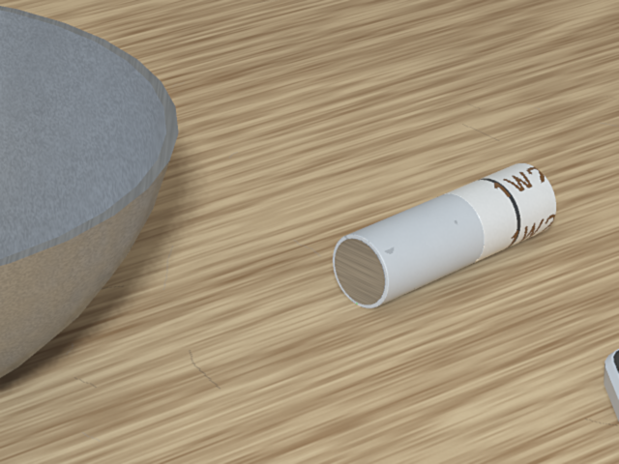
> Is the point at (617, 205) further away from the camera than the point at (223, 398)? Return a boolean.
true
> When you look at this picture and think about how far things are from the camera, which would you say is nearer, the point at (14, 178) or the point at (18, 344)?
the point at (18, 344)
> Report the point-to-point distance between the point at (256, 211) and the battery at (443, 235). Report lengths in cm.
about 7.2 centimeters
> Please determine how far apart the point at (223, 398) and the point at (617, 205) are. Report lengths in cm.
about 16.5 centimeters
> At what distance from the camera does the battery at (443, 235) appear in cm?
about 68.1 centimeters
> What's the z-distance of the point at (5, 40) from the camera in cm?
about 69.3 centimeters
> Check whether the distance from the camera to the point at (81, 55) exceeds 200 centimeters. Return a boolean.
false
